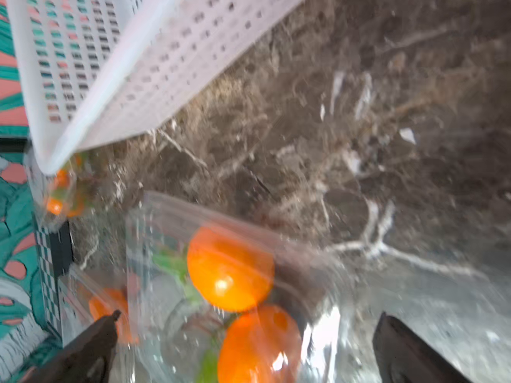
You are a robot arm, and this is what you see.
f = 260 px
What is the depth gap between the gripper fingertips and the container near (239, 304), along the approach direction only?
Something like 6.0 centimetres.
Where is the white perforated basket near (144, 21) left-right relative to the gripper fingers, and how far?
Should be 3.8 centimetres to the left.
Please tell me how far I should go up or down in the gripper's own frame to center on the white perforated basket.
Looks like 9.4 centimetres up.
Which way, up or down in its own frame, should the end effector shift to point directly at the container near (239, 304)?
Go down.
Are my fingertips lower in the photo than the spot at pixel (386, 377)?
No.
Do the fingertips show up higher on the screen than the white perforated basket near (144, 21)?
No.
